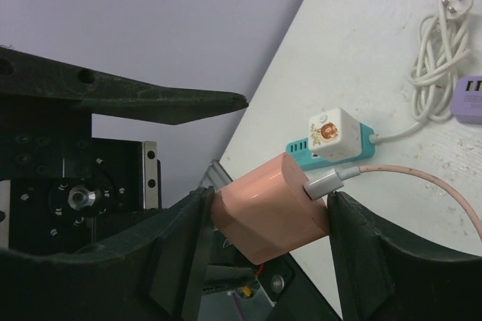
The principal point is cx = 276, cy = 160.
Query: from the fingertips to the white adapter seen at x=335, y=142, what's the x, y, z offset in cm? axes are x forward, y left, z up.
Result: 23.5, -7.9, 4.2
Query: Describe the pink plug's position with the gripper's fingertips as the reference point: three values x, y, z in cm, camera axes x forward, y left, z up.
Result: -2.3, 0.1, -0.7
